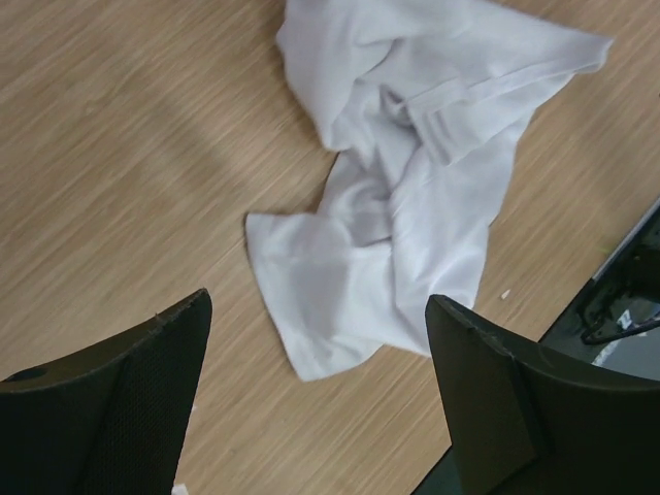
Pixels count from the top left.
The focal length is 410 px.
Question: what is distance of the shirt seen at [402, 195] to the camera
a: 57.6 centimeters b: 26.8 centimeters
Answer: b

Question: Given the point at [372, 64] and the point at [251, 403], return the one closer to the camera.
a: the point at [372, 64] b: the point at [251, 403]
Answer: a

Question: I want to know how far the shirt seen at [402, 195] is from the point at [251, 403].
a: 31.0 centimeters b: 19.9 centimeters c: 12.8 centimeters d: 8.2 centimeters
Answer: b

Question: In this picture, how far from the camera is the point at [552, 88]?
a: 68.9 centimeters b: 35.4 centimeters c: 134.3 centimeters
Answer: b

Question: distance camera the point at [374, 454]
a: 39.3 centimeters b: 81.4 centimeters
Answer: a

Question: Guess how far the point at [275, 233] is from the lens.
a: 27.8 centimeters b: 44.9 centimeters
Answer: a

